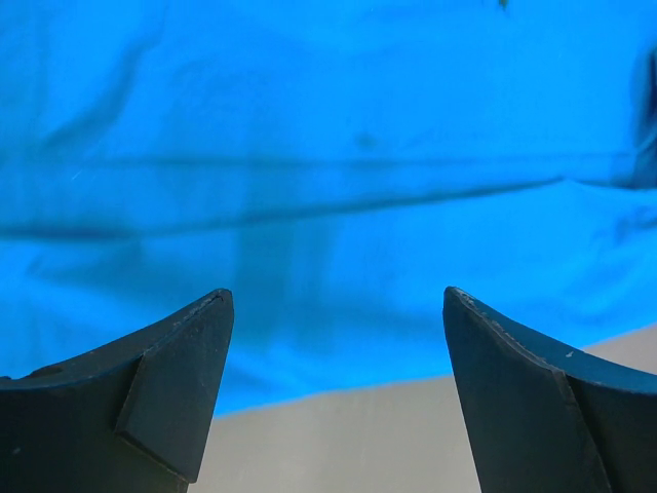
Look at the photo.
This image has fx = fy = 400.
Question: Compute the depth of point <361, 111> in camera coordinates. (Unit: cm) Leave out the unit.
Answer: 19.6

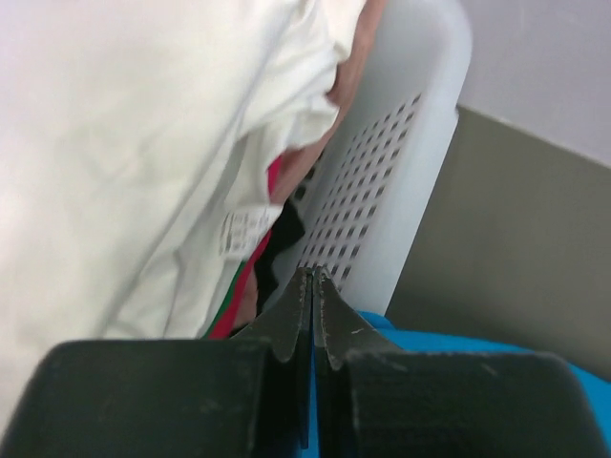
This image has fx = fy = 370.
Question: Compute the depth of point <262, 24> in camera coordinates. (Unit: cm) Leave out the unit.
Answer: 12.4

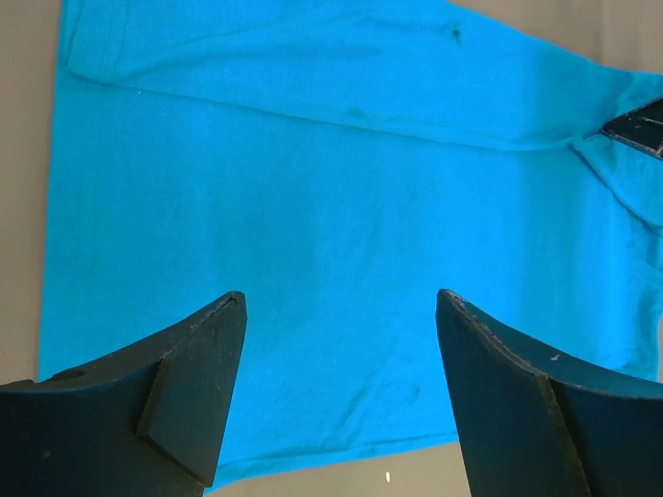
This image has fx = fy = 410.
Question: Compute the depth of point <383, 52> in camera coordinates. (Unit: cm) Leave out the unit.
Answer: 28.7

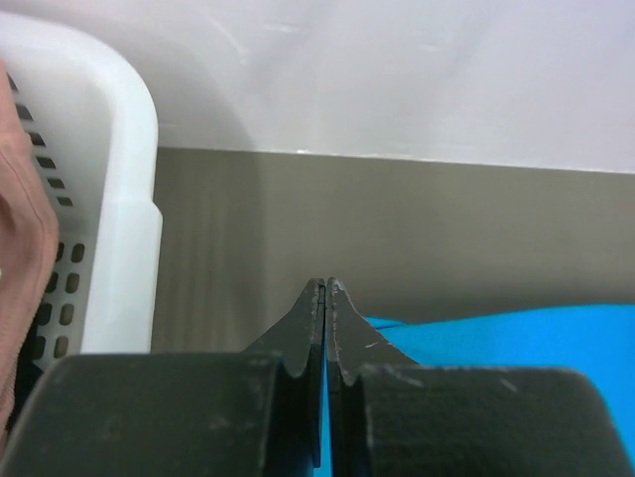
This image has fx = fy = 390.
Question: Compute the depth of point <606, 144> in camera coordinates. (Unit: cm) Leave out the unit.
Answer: 27.9

